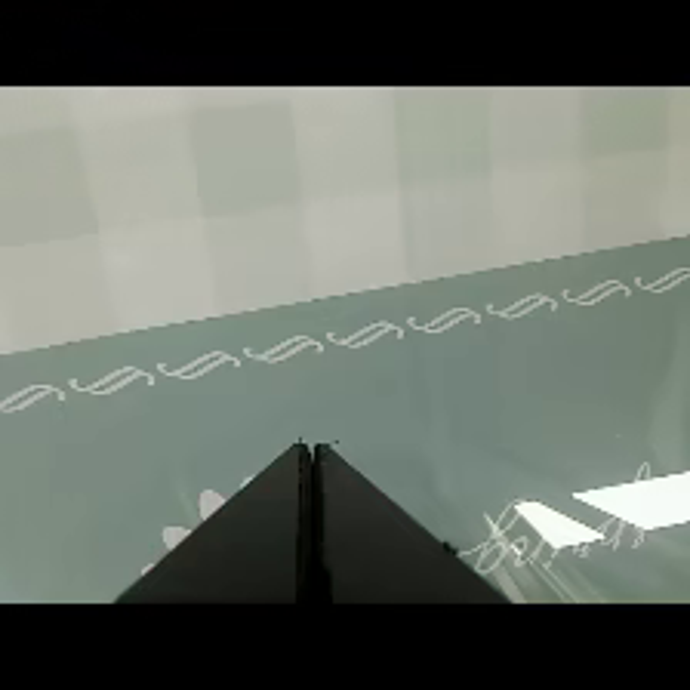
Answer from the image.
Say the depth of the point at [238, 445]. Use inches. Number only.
12
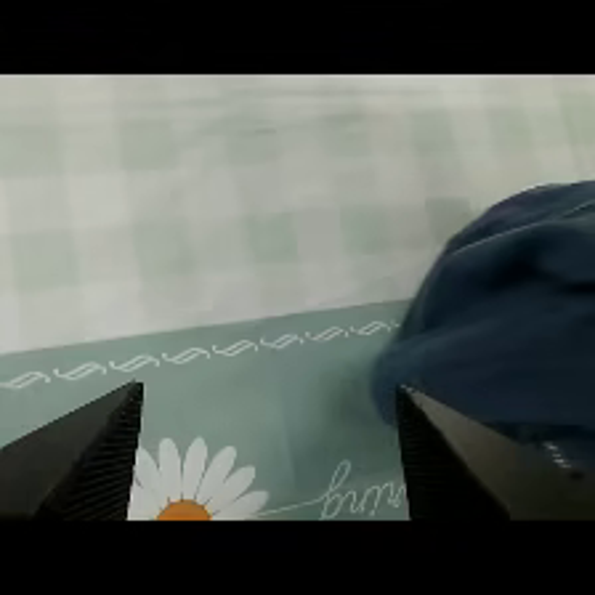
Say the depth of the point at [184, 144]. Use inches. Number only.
18
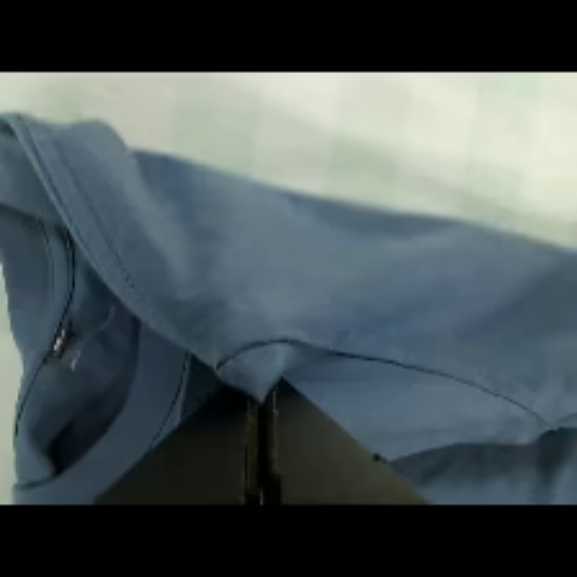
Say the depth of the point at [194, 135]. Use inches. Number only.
11
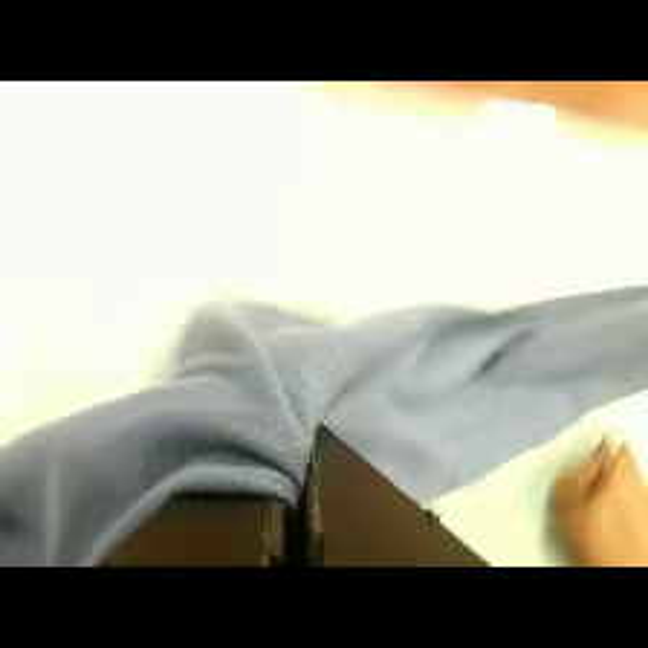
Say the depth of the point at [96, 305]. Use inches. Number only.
20
